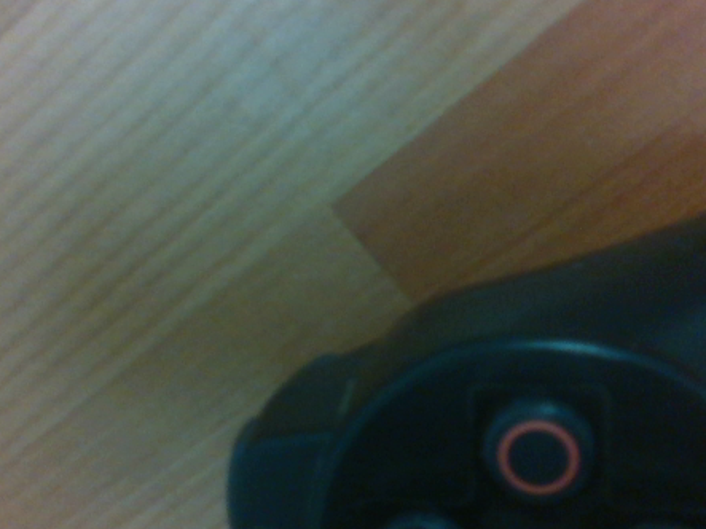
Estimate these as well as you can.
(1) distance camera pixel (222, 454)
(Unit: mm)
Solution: 135 mm
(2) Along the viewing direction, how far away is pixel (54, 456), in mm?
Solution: 135 mm
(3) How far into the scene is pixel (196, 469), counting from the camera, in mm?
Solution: 136 mm
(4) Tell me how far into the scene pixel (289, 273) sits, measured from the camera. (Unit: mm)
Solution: 129 mm
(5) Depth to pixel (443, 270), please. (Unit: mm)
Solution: 129 mm
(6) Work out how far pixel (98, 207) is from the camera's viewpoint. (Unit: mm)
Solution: 127 mm
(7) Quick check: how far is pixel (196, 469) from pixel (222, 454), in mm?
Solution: 4 mm
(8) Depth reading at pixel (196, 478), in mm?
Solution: 136 mm
